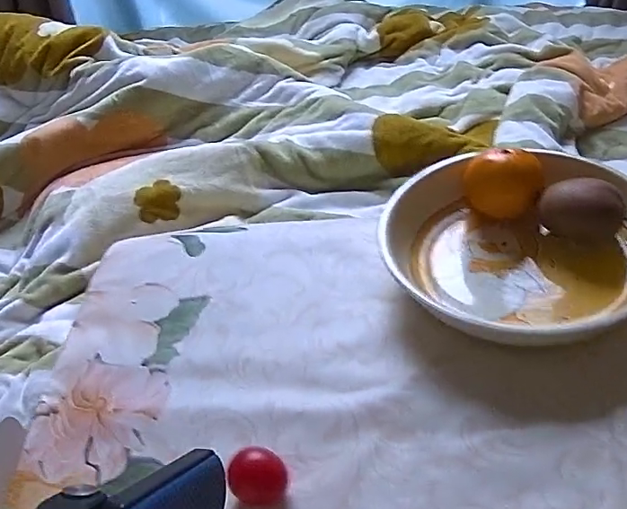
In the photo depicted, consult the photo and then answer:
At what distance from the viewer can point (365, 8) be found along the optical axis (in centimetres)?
129.6

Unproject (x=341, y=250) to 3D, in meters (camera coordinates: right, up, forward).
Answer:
(0.020, 0.003, 0.477)

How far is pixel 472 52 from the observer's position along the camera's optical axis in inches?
43.95

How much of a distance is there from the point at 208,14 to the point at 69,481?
4.747 feet

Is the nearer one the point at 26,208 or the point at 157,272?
the point at 157,272

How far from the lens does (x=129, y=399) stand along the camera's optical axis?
1.311ft

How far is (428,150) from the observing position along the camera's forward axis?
844 mm

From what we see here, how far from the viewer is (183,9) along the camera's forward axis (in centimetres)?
160.3

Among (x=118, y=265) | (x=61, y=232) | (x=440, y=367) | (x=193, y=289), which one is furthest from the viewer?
(x=61, y=232)

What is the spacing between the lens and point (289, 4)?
1351mm

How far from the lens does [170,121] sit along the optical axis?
1001 millimetres

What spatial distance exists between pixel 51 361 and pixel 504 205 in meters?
0.50

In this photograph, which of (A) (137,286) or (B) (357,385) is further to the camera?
(A) (137,286)

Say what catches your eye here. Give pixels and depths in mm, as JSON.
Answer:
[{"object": "cloth-covered desk", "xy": [440, 438], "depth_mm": 340}]

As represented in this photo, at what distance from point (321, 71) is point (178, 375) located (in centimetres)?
82.9

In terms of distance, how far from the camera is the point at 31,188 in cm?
96.7

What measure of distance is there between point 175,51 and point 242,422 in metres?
0.91

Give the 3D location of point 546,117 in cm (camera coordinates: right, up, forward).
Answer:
(30.5, 18.8, 84.5)
